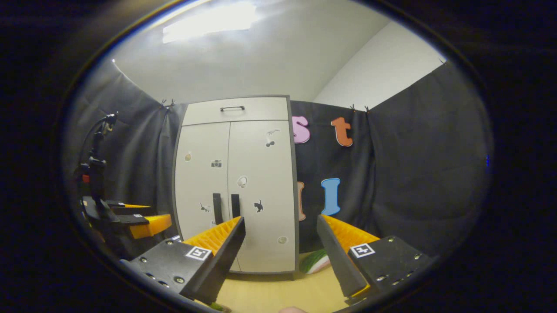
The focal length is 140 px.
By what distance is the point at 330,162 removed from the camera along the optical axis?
1006 millimetres

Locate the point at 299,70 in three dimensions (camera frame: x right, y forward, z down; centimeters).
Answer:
(32.7, 177.4, -161.3)

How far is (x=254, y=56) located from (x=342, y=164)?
75.76 inches

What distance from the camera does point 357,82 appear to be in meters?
1.31

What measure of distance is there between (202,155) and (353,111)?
1304 mm

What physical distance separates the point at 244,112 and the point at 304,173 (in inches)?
23.96

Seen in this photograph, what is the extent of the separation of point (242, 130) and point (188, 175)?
32.7cm

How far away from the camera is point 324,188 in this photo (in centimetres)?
96.9

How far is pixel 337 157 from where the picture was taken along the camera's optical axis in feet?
3.35

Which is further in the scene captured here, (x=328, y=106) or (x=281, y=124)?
(x=328, y=106)

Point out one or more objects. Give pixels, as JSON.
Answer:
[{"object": "dark stand", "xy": [96, 169]}, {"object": "cabinet", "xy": [261, 195]}]

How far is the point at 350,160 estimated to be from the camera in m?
1.03

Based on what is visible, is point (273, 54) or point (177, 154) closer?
point (177, 154)

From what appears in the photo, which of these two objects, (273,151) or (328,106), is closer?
(273,151)

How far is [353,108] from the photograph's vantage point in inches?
45.16

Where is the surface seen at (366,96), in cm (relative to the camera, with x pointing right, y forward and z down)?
(99.0, 119.8, -81.4)

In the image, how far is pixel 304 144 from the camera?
1.00 m

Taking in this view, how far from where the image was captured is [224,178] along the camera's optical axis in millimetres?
522
